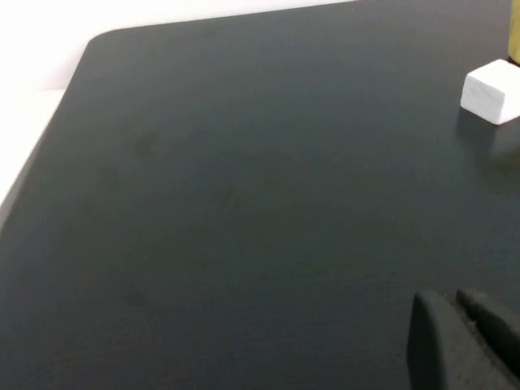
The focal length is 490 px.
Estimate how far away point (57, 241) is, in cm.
29.8
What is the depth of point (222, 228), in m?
0.294
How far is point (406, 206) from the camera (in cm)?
29.4
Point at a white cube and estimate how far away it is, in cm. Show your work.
Location: (491, 87)
Edges: (490, 63), (490, 122)
Apparent span = 122 − 63 = 59 px
Actual span ≈ 4.4 cm
Depth = focal length × actual span / apparent span = 490 × 4.4 / 59 = 36.5 cm
